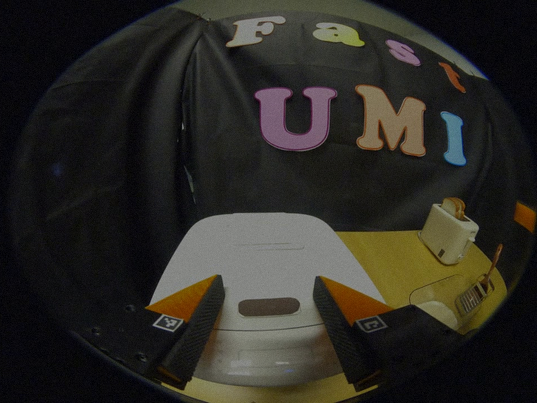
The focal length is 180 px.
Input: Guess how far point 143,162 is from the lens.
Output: 470 millimetres.
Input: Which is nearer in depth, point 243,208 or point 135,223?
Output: That would be point 135,223.
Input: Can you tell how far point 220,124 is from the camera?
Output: About 614 millimetres.
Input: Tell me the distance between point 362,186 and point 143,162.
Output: Best guess: 792 millimetres.
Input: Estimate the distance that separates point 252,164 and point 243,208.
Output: Straight line: 206 millimetres.
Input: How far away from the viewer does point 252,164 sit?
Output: I'd say 651 millimetres.
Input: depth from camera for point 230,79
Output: 551 millimetres.
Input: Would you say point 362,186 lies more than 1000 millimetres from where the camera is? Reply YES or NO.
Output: NO
